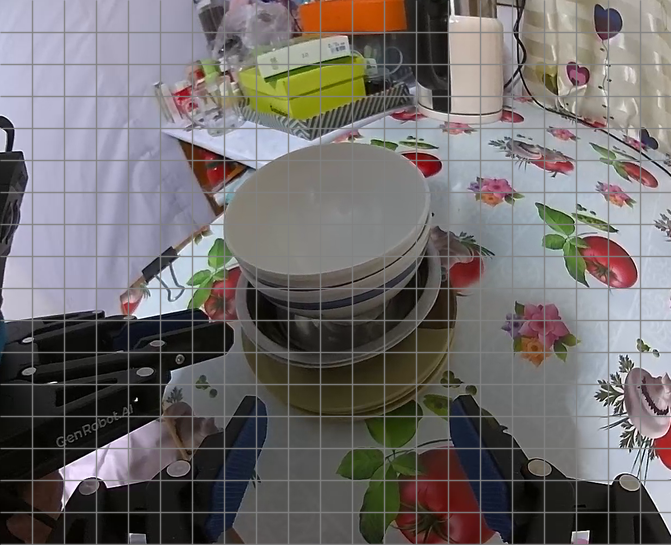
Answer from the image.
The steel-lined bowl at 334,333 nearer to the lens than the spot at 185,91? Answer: Yep
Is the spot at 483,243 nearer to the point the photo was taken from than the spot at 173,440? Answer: Nope
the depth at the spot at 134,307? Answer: 13 inches
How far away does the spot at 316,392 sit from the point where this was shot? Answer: 7 inches
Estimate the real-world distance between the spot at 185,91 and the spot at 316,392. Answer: 38 inches
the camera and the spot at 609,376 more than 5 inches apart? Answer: Yep
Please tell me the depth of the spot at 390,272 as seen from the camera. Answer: 6 inches
